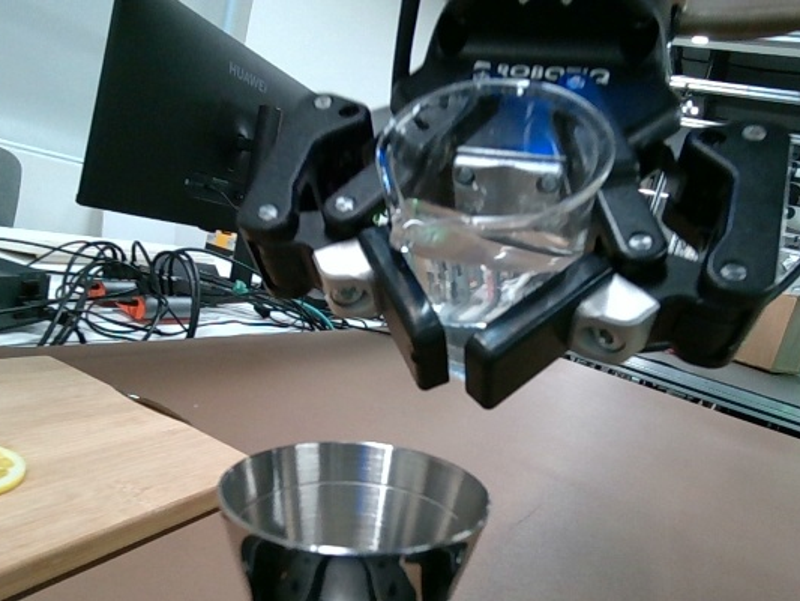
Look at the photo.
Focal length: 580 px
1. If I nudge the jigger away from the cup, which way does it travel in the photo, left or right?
Left.
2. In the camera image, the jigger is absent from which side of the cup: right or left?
Right.
